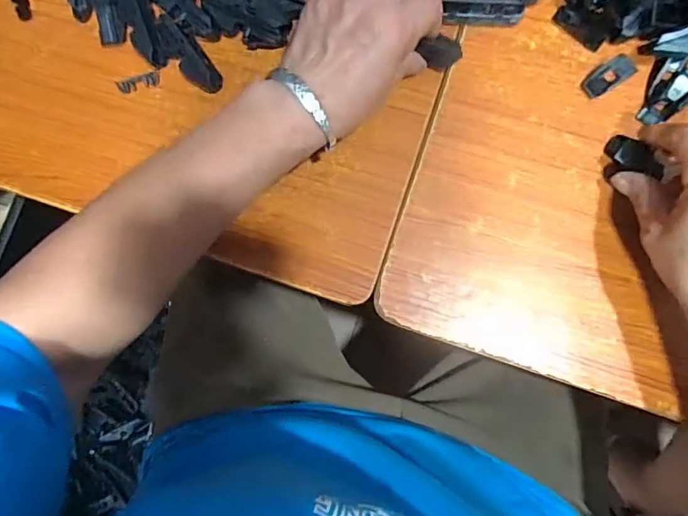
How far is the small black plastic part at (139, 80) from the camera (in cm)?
39.5
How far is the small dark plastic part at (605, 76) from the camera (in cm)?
36.5
